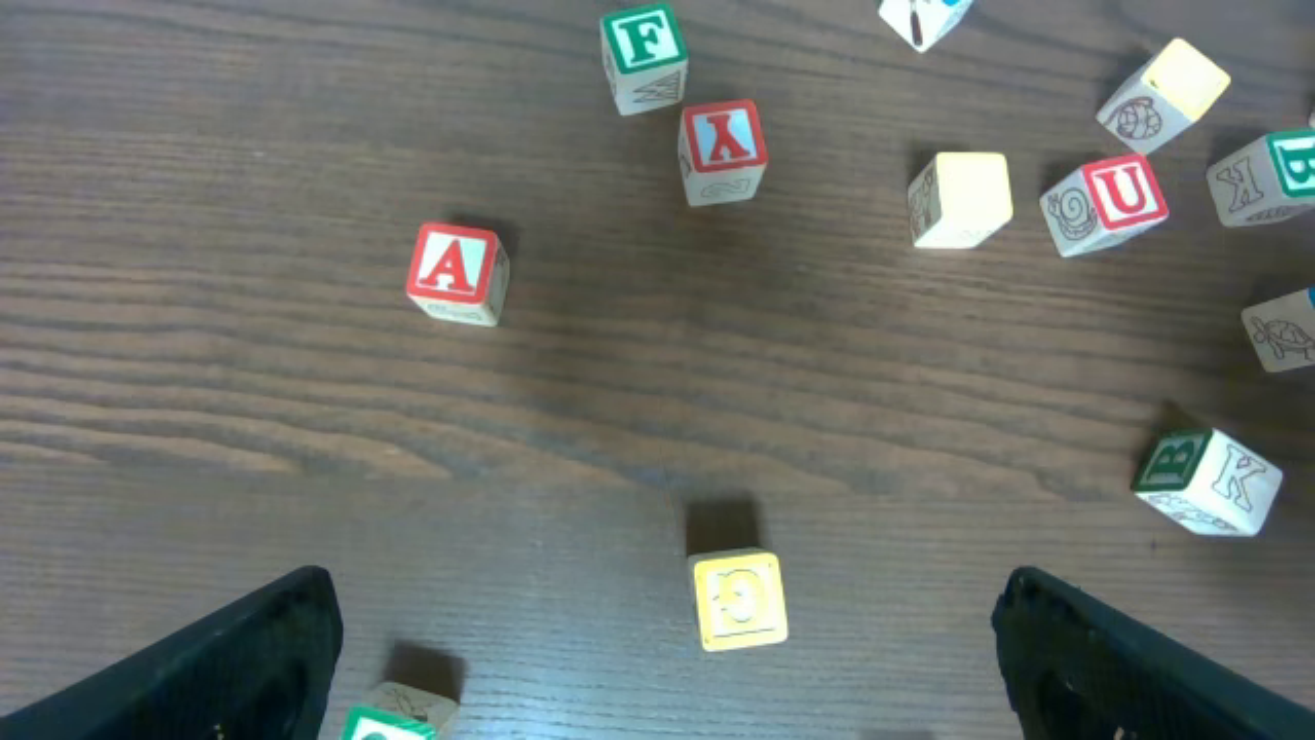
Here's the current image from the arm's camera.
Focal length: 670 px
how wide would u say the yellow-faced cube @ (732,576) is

about 0.03 m

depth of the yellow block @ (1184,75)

about 0.28 m

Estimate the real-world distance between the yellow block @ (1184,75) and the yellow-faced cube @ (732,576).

about 0.29 m

